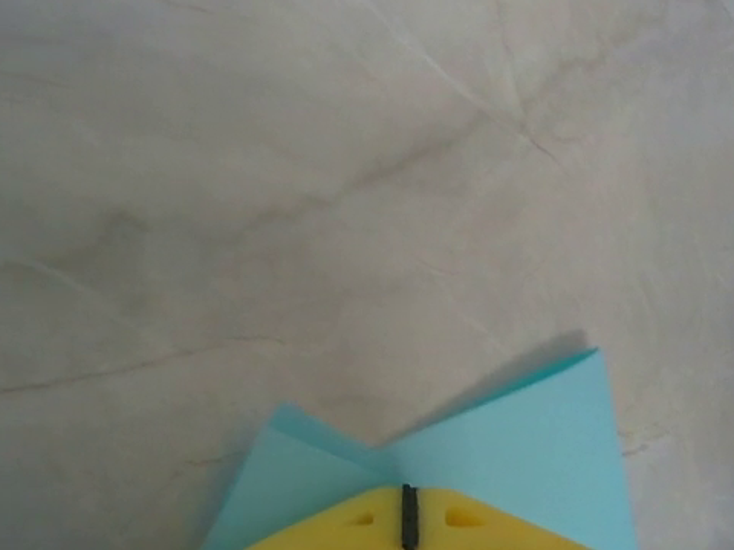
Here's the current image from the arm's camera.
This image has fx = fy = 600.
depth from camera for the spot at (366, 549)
approx. 0.071 meters
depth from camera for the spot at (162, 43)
approx. 0.079 meters
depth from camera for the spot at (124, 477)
approx. 0.076 meters
